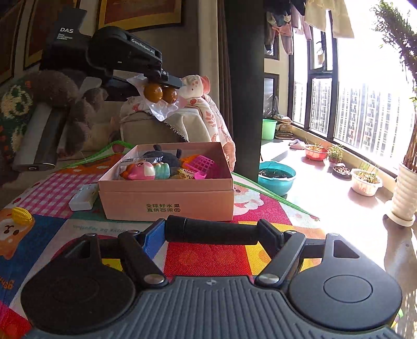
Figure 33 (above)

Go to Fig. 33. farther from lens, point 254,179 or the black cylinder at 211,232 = point 254,179
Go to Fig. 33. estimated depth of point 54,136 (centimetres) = 12.0
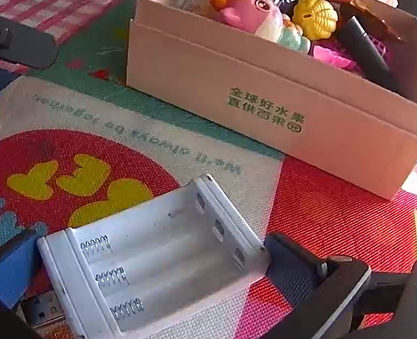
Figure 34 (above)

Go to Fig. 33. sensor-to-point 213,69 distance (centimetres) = 80.8
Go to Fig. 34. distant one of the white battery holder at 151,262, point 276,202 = point 276,202
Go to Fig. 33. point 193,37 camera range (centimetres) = 110.3
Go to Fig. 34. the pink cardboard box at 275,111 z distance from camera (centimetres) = 23.2
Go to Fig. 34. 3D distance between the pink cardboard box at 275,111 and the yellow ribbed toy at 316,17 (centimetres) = 8.2
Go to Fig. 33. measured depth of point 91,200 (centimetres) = 29.7
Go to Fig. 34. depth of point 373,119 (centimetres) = 21.4
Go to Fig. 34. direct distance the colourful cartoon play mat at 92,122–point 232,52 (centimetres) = 9.6
